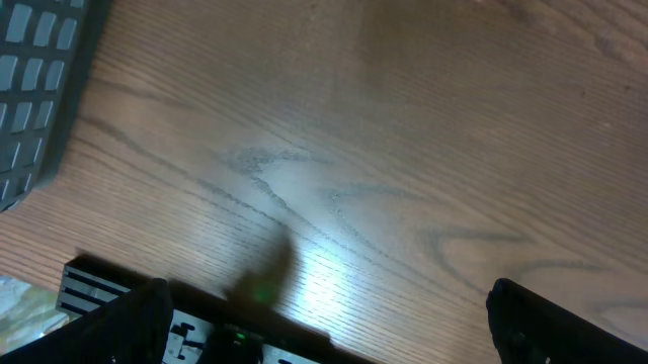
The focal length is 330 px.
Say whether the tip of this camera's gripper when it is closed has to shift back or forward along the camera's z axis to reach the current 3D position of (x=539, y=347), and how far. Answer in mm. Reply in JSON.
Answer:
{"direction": "back", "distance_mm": 26}

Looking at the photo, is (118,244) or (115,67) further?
(118,244)

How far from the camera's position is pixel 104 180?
0.352 metres

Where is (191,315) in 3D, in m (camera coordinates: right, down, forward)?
(-0.143, 0.143, 0.349)

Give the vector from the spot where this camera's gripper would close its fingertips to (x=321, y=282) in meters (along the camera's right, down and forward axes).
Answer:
(-0.004, 0.077, 0.267)

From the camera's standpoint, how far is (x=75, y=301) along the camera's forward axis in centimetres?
36.5

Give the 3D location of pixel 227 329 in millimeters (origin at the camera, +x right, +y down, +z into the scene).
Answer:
(-106, 159, 353)

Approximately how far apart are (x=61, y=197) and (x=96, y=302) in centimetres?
12.3

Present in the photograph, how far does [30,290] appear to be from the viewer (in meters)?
0.387

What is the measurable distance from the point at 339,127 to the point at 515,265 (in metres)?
0.237

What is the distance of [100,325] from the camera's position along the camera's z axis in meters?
0.070

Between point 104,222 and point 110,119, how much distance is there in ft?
0.378

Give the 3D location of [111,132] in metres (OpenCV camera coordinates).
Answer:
(-0.223, -0.052, 0.340)

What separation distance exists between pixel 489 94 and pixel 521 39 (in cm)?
5.5

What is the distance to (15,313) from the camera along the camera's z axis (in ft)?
1.297

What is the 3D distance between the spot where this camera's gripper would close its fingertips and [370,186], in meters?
0.248

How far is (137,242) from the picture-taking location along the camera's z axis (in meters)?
0.365

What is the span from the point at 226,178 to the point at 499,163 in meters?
0.278

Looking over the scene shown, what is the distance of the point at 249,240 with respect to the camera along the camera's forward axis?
1.170ft

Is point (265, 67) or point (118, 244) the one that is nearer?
point (265, 67)

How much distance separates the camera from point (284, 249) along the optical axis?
35.6 cm

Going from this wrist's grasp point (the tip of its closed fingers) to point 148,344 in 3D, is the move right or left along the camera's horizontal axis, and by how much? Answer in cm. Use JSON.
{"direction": "left", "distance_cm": 4.6}

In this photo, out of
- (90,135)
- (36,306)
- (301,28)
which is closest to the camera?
(301,28)

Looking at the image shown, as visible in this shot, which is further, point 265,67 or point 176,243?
point 176,243

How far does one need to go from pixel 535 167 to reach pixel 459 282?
14.2 cm

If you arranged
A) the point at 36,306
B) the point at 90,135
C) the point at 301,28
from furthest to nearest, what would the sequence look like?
the point at 36,306, the point at 90,135, the point at 301,28

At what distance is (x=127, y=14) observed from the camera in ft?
1.031
